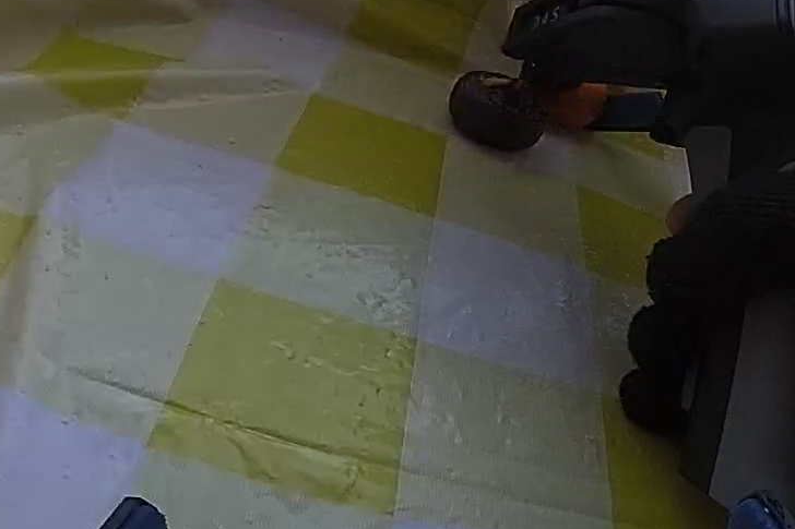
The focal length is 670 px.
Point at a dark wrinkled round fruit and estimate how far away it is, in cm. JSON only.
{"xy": [497, 110], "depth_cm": 26.5}
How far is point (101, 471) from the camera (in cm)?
12.8
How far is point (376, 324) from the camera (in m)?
0.19
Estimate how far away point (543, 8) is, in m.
0.21
